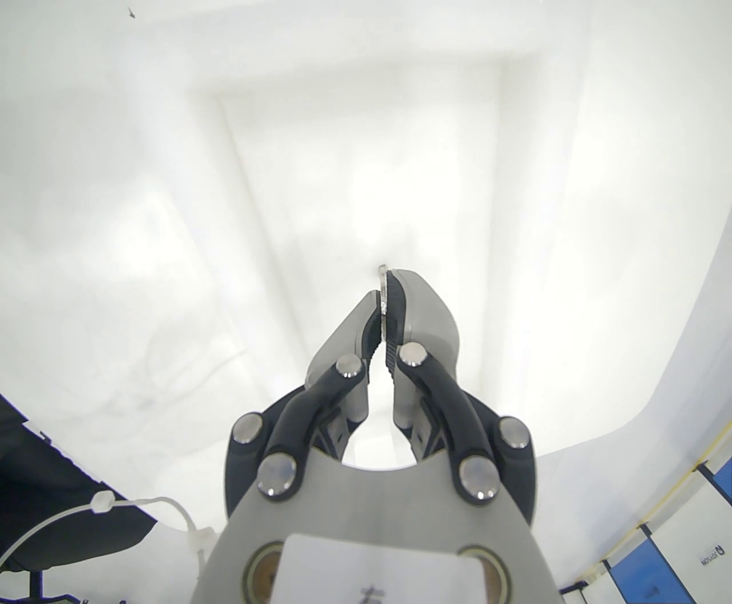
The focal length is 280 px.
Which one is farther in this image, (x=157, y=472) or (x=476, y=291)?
(x=157, y=472)

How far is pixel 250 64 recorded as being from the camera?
11.8 centimetres

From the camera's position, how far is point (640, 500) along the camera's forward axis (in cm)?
227.2

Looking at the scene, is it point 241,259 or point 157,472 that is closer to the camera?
point 241,259

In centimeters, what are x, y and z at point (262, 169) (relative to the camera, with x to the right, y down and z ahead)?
(-5.5, -6.2, 13.8)

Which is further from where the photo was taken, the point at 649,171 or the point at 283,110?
the point at 649,171

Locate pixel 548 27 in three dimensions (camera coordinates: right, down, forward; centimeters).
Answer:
(8.3, -12.5, 12.0)

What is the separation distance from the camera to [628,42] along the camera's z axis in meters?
0.123

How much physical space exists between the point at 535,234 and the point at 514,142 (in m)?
0.058

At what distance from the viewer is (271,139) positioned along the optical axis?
13.1 cm

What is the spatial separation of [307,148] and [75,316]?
0.590ft

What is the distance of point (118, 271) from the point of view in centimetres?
15.1

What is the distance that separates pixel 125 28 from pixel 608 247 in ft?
0.959

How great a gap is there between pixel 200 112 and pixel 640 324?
13.76 inches

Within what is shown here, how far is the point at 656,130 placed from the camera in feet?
0.479

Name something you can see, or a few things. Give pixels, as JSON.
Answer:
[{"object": "thin metal key", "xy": [382, 277]}]

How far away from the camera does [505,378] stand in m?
0.228

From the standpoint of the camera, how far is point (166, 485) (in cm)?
24.7
